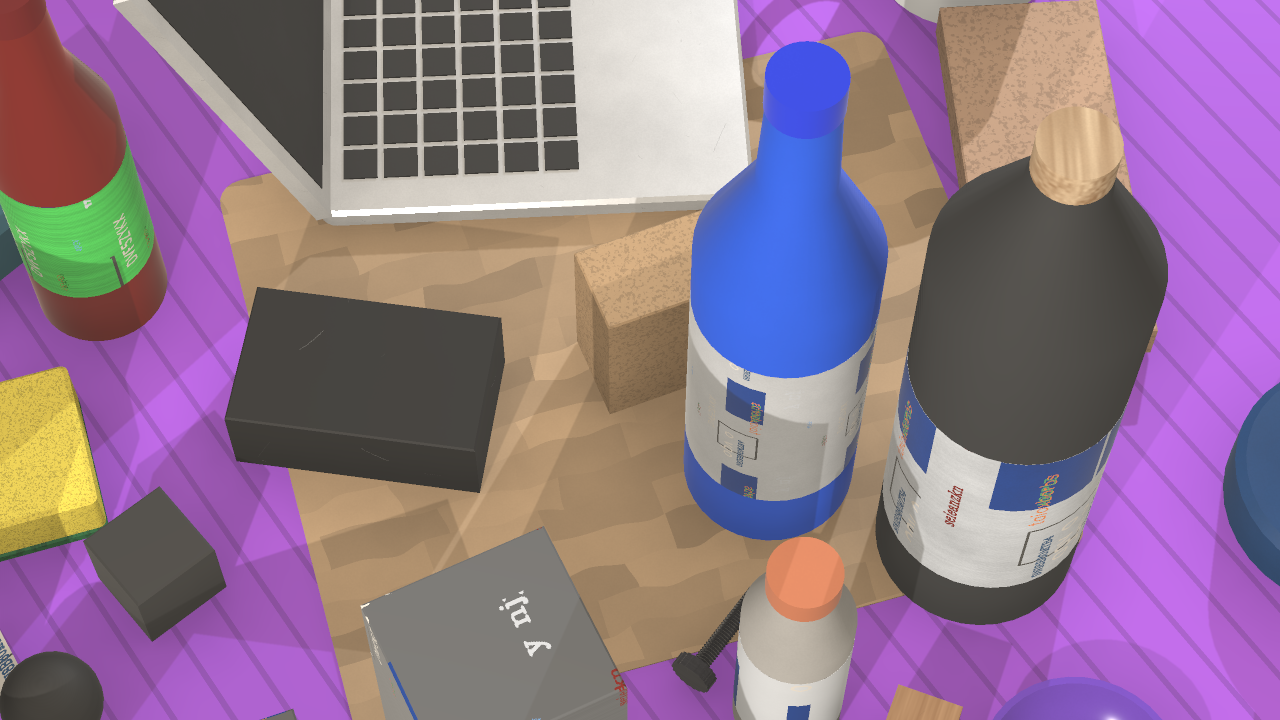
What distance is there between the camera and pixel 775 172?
95.2 centimetres

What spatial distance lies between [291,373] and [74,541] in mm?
122

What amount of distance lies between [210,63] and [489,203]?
15.9cm

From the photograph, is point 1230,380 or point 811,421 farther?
point 1230,380

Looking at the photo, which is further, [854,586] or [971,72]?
[971,72]

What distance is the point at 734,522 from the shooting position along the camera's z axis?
1157 millimetres

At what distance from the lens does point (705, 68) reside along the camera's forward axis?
1.273 meters

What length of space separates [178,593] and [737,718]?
0.801 feet

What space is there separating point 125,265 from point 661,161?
0.840ft

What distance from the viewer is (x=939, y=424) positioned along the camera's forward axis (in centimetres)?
101.4

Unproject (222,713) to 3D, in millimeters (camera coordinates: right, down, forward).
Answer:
(-178, 151, 1126)

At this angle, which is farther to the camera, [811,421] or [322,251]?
[322,251]

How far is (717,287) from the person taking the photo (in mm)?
1006

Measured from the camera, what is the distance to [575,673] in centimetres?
92.3

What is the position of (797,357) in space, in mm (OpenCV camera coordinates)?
(61, -1, 1020)

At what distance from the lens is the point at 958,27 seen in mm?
1274

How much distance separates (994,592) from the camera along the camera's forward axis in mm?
1116
